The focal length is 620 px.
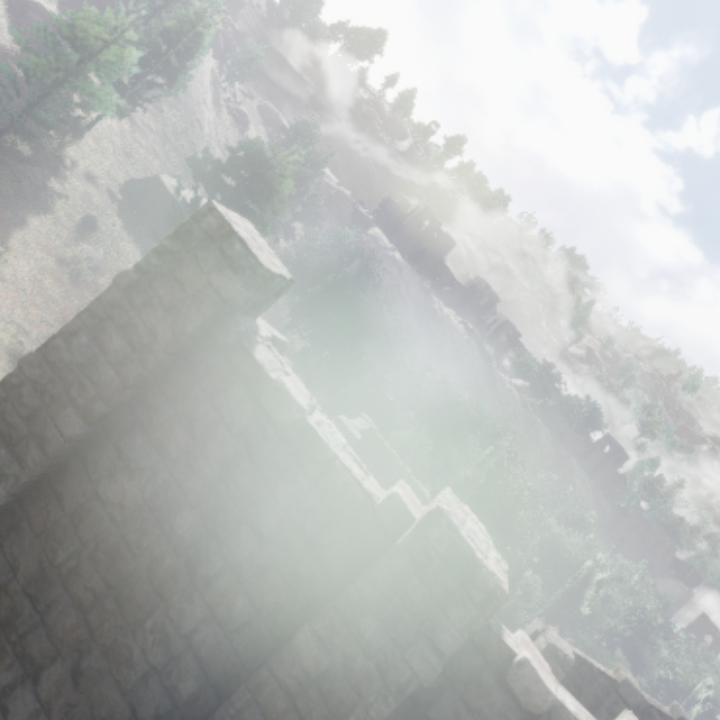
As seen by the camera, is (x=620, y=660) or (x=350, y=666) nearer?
(x=350, y=666)

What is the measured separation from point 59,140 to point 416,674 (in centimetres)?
3653

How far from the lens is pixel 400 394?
162ft

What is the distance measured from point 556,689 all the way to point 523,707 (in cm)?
47

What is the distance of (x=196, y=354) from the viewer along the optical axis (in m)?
8.87

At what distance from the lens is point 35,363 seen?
8948 millimetres

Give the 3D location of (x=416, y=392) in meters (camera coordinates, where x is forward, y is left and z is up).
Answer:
(49.08, -4.62, -2.23)

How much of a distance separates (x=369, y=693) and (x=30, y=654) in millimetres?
4492

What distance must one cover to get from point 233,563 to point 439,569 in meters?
2.68

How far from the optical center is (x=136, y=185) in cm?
4145

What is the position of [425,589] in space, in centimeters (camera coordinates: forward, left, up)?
(755, -81, -254)

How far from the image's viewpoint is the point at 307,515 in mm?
8352

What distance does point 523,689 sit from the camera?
7.58 meters

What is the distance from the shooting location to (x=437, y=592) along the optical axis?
296 inches

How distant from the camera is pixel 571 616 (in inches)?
2357

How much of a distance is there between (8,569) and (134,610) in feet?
6.07

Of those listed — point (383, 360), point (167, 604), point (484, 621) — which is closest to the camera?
point (484, 621)

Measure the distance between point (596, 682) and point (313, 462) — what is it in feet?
39.7

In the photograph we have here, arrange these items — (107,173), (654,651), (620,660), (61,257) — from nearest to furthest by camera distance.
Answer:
(61,257), (107,173), (620,660), (654,651)

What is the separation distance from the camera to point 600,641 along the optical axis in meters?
66.9

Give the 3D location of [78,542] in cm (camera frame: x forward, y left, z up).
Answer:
(908, 356, -225)

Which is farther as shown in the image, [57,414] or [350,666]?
[57,414]

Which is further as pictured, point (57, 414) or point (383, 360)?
point (383, 360)
